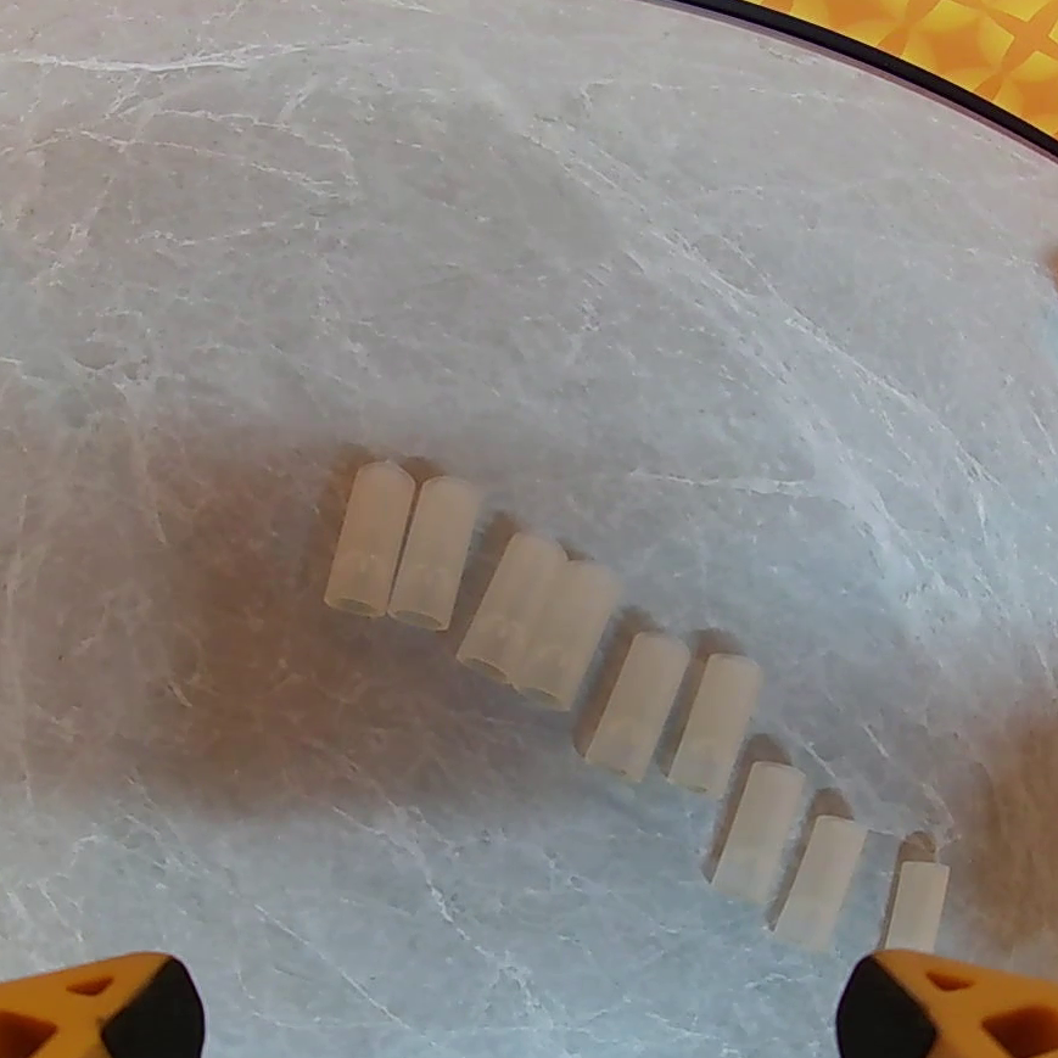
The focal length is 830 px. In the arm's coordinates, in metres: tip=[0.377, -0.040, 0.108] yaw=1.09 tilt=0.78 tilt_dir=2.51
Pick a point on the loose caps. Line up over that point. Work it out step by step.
Loose caps: at (577, 666)
Spot straight below the gripper: (395, 903)
Offset right in the image ≈ 0.044 m
Offset up in the image ≈ 0.058 m
Image right, in the arm's axes = (cos(yaw), sin(yaw)) = (cos(1.09), sin(1.09)) = (0.462, 0.887)
Image up, in the arm's axes = (-sin(yaw), cos(yaw)) = (-0.887, 0.462)
Move = offset right × image right + offset up × image up = 0.044 × (0.462, 0.887) + 0.058 × (-0.887, 0.462) = (-0.031, 0.066) m
Goal = tip + move = (0.377, -0.040) + (-0.031, 0.066) = (0.346, 0.026) m
Length of the move = √((-0.031)² + 0.066²) = 0.073 m
Lined up before moving (within 0.02 m)? 0.073 ≥ 0.02, so no
